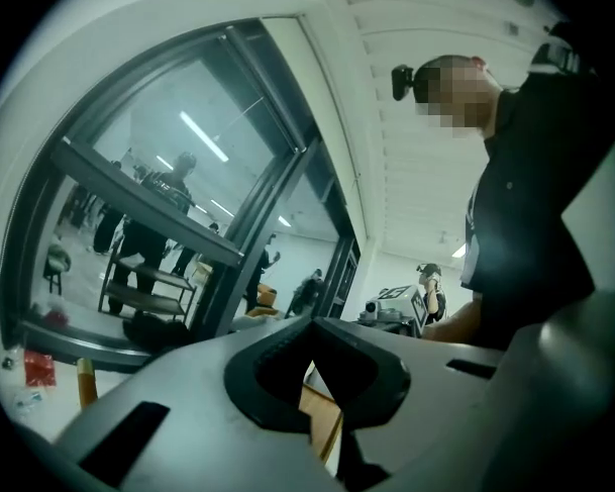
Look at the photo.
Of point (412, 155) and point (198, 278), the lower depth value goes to point (198, 278).
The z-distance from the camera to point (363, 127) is 3.8 ft.
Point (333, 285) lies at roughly 7.0 ft from the camera.
